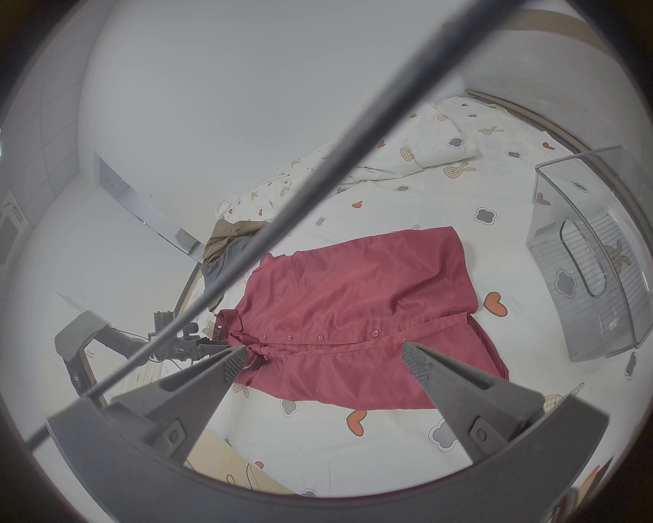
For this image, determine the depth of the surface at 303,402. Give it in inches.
Looks like 10.8in.
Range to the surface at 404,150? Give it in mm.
Somewhere near 429mm.
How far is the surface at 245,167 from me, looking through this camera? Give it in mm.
The surface at 245,167 sits about 1139mm away.
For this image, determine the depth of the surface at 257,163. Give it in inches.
I'd estimate 43.7in.
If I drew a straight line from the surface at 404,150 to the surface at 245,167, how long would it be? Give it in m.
Around 1.150m.
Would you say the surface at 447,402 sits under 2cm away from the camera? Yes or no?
no
